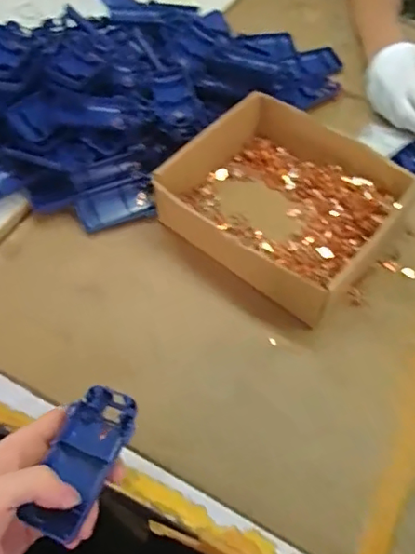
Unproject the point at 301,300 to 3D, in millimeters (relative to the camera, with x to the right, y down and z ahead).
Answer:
(86, 21, 515)

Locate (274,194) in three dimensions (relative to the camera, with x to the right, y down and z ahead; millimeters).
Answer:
(75, -94, 637)

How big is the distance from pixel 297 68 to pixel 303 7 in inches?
6.18

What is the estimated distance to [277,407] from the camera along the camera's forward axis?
0.523 metres

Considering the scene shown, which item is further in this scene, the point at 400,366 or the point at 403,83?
the point at 403,83

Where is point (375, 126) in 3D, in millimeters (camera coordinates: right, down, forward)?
(212, -190, 708)

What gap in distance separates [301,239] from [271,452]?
218mm

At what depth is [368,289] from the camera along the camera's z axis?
0.566 meters

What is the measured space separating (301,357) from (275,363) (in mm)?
25

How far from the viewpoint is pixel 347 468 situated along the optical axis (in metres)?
0.482

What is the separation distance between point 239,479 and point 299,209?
0.291 m

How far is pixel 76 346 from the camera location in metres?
0.564

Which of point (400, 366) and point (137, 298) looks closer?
point (400, 366)

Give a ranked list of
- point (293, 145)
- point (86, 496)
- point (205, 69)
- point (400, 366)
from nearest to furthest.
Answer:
point (86, 496), point (400, 366), point (293, 145), point (205, 69)

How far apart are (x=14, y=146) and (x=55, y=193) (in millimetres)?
65

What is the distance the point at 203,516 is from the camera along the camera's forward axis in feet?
1.522

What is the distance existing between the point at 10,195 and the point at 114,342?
0.200 m

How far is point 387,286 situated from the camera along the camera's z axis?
0.569 meters

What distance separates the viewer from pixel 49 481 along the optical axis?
0.349 m

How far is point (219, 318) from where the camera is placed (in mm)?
565

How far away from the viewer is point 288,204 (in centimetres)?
62.9

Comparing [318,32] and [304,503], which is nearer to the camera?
[304,503]

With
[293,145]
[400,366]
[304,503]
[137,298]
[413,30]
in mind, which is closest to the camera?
[304,503]
